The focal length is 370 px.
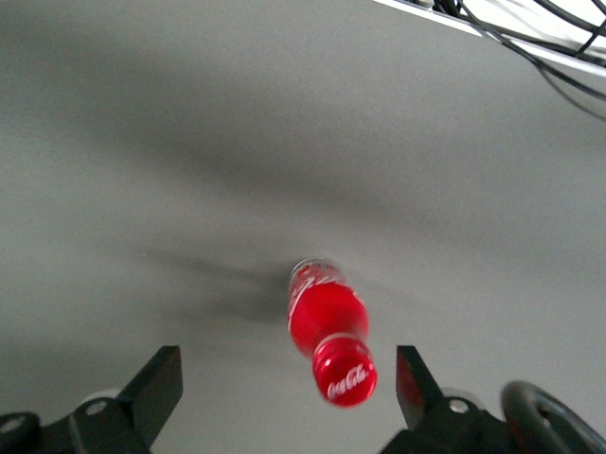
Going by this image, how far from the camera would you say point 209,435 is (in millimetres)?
339

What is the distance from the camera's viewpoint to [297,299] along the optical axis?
22.8 cm

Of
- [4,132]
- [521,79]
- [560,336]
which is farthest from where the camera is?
[560,336]

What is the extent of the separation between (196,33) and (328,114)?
0.134 meters

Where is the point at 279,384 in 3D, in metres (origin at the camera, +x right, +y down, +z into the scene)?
(-0.026, 0.148, 0.342)

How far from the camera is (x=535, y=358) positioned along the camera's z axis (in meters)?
0.364

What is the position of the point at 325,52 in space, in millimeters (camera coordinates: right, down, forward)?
(16, -156, 323)

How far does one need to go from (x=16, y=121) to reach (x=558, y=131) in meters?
0.490

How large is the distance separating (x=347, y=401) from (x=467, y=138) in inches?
10.83

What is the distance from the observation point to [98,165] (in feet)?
1.036

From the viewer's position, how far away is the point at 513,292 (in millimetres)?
356

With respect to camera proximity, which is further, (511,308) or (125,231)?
(511,308)

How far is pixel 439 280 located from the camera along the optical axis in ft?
1.143

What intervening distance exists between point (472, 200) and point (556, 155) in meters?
0.094

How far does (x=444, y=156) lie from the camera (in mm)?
340

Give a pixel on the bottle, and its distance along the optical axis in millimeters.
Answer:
(327,317), 196 millimeters

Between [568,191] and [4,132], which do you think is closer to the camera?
[4,132]

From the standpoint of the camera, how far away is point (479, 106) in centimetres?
33.8
